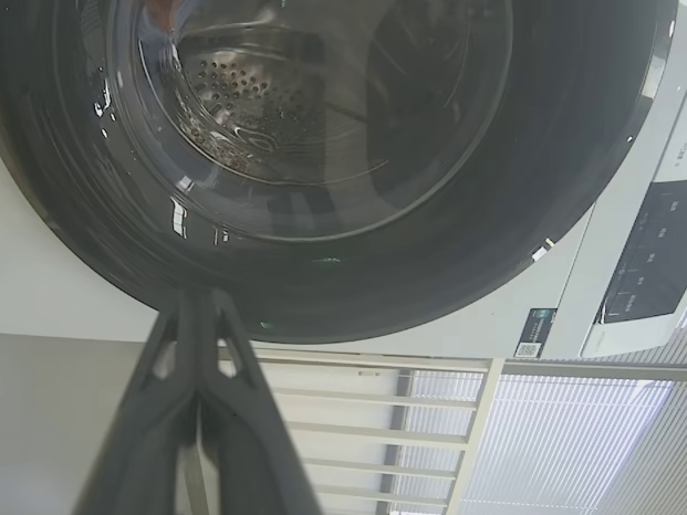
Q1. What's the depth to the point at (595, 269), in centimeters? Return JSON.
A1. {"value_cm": 48.9}

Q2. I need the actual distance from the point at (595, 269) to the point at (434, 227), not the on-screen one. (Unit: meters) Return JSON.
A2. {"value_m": 0.145}

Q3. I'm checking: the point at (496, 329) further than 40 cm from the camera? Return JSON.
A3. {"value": true}

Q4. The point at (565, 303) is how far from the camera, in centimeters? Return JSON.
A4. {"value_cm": 51.1}

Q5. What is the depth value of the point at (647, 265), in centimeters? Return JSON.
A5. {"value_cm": 49.5}

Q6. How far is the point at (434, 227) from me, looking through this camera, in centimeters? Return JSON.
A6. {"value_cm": 43.3}

